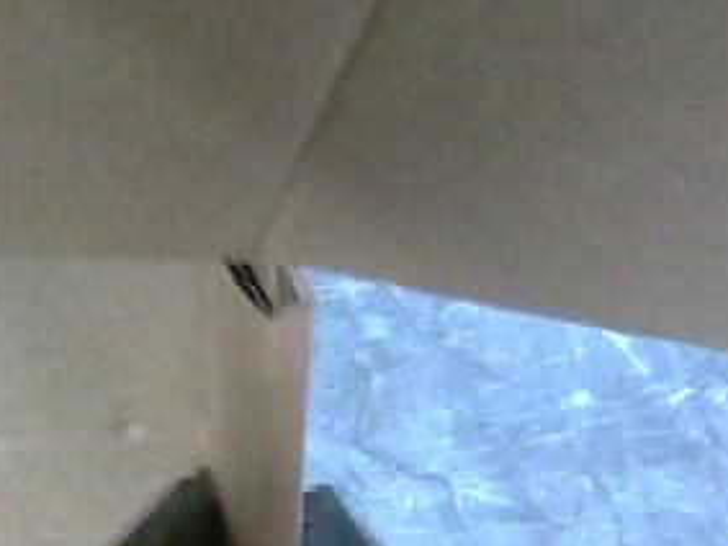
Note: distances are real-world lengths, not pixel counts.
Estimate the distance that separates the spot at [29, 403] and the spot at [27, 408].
0.1 cm
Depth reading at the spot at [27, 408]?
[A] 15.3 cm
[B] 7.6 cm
[A]
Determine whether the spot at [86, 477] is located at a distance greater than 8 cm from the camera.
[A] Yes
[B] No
[A]
